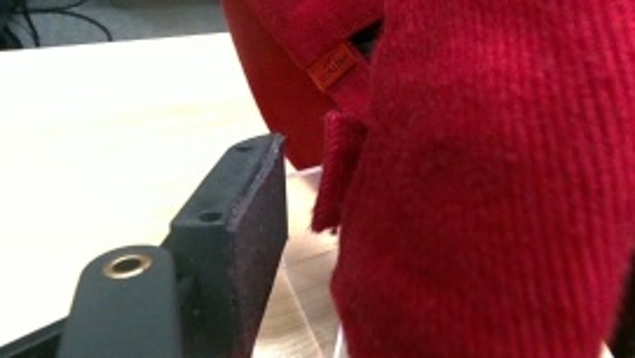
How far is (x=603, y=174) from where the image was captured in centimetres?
7.1

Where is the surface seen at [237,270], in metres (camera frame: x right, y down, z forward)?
(-0.011, 0.013, 0.077)

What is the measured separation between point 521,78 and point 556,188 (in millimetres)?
18

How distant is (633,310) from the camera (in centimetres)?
7.5

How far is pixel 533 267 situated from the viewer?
77 mm

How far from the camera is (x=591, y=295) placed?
7.5 centimetres

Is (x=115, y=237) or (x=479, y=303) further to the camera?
(x=115, y=237)

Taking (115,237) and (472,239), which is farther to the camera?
(115,237)

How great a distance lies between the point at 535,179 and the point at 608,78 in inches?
0.71

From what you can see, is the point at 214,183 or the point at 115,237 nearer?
the point at 214,183

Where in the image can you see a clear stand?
(322, 321)

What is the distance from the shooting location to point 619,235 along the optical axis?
73 millimetres

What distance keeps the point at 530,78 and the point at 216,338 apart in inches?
2.44

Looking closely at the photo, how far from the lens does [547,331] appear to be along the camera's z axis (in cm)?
7.7

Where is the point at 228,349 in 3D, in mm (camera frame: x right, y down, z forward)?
(-13, 26, 81)

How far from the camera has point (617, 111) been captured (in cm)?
6.9

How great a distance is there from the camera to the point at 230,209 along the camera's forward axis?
0.078m

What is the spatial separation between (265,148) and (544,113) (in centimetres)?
5.0
